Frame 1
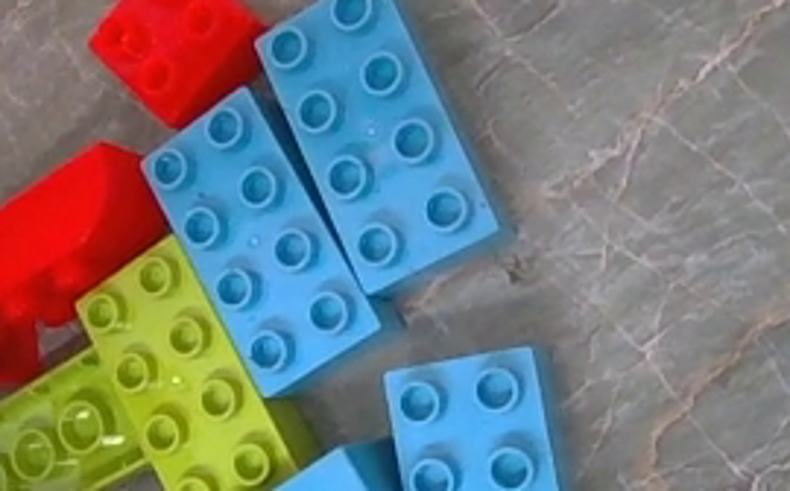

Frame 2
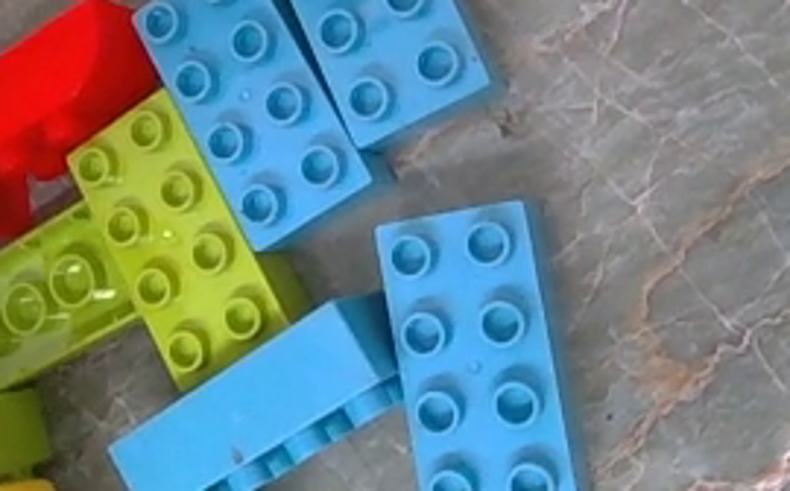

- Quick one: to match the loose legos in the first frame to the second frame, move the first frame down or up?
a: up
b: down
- a: up
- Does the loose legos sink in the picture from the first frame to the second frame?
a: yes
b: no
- b: no
